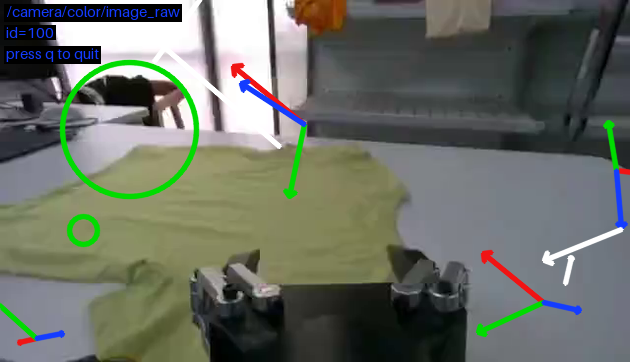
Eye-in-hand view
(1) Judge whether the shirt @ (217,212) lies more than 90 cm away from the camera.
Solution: No.
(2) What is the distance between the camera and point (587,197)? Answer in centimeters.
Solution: Roughly 46.7 cm.
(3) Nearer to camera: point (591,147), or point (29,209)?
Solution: Point (29,209).
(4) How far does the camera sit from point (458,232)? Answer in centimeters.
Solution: Roughly 38.6 cm.
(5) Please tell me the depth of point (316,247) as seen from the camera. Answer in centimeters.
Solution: Roughly 35.8 cm.
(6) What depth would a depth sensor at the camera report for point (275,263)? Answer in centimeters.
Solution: Roughly 33.4 cm.
